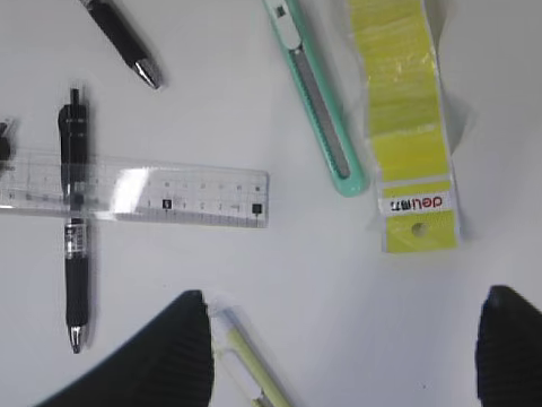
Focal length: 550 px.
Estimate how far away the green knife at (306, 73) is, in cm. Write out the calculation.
True size ≈ 1.5 cm
Edge pixels: (293, 79), (322, 68)
Apparent size = √((322 - 293)² + (79 - 68)²) = 31 px
Depth = focal length · true size / apparent size = 550 · 1.5 / 31 = 26.6 cm
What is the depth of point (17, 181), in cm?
32.3
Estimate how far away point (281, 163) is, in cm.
29.1
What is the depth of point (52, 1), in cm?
31.7
